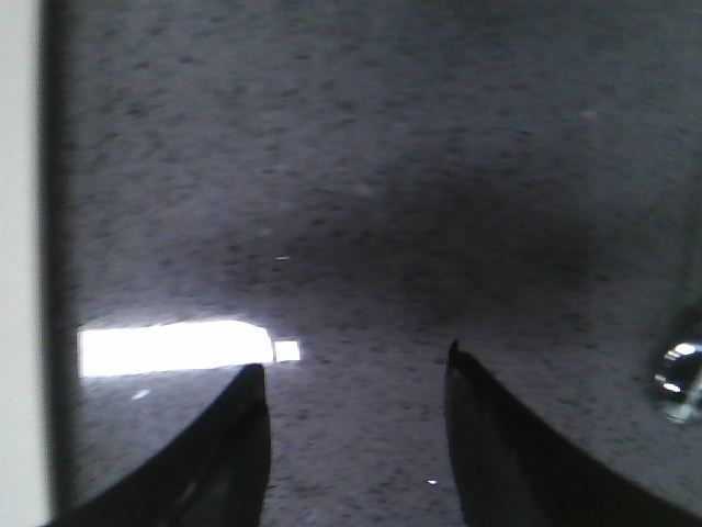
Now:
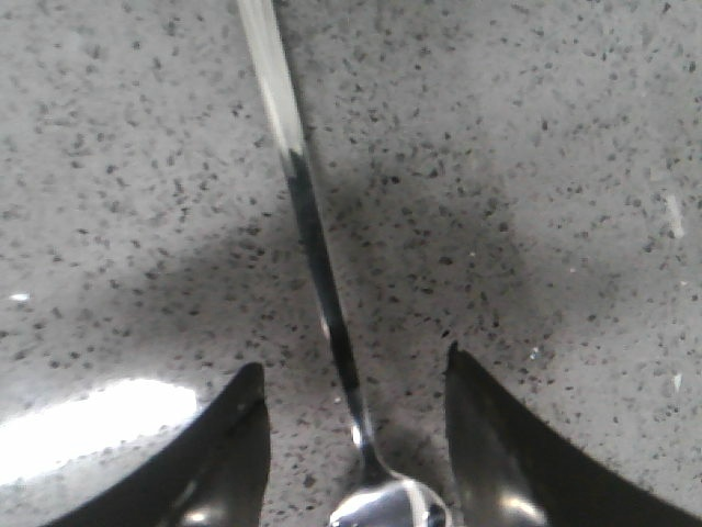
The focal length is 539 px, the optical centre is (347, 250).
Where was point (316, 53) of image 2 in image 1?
out of view
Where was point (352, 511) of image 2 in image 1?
[684, 350]
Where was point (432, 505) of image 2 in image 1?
out of view
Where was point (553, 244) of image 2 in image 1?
out of view
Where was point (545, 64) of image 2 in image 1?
out of view
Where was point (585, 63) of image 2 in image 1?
out of view
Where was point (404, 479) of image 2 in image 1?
out of view
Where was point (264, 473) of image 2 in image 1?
on the gripper
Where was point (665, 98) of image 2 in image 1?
out of view
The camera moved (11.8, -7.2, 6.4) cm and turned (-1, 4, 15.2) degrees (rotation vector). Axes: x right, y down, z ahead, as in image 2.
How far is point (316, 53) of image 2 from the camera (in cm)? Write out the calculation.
In image 1: out of view, so can't triangulate
Depth ≈ 14.4 cm
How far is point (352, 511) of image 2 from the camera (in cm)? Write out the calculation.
In image 1: (684, 350)
Lens distortion: small
With the camera's turn undone = (684, 350) rotated by (1, -4, -15.2) degrees = (646, 254)
Parallax in x = 646 − 352 = 294 px
Pixels from centre = 646 − 347 = 299 px
Depth = (focal length × move right − pixels from centre × move ahead) / parallax = (539 × 11.8 − 299 × 6.4) / 294 = (6360.2 − 1913.6) / 294 = 4446.6 / 294 = 15.1 cm
